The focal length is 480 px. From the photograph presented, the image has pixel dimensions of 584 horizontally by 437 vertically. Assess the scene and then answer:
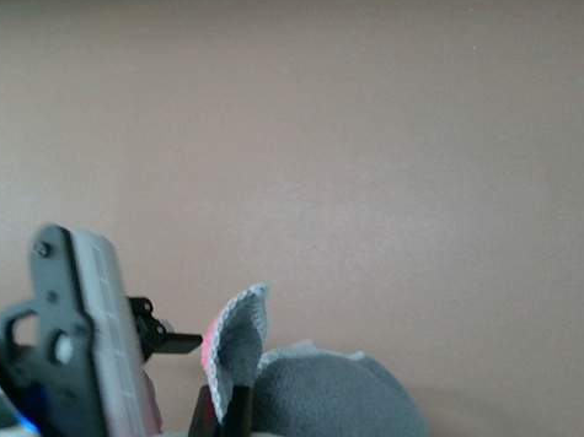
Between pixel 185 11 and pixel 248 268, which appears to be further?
pixel 185 11

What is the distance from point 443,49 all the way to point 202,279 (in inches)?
13.24

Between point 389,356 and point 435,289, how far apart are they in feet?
0.25

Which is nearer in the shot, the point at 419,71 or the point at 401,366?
the point at 401,366

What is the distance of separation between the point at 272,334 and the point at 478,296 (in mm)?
196

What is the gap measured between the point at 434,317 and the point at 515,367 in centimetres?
7.7

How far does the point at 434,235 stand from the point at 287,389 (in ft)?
1.04

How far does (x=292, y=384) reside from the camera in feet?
0.56

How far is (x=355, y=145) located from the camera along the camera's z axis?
0.49 meters

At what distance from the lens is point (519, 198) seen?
439 mm

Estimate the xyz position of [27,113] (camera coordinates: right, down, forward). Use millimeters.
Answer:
(-353, -141, 617)

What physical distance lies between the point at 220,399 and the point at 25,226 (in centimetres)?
55.0

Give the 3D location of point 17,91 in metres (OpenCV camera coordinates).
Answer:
(-0.373, -0.174, 0.629)

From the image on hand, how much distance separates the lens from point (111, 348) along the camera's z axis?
0.17m

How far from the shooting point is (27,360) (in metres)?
0.17

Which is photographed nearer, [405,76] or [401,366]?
[401,366]

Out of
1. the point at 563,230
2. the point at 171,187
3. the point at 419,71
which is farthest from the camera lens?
the point at 171,187

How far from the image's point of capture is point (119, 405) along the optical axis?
0.541 feet

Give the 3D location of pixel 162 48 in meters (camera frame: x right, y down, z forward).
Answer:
(-0.157, -0.206, 0.575)

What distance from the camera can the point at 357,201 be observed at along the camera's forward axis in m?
0.48

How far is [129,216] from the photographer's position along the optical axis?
544mm

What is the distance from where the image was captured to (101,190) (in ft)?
1.84

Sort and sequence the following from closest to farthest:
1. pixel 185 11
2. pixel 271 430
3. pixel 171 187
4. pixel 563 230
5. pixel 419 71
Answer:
1. pixel 271 430
2. pixel 563 230
3. pixel 419 71
4. pixel 171 187
5. pixel 185 11
